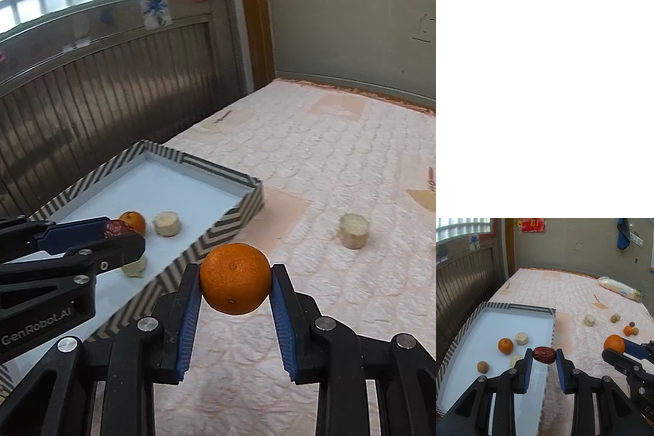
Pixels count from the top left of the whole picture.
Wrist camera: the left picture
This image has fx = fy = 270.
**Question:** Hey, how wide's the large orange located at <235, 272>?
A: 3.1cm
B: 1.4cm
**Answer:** A

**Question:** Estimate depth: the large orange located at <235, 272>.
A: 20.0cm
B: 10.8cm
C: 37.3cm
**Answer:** B

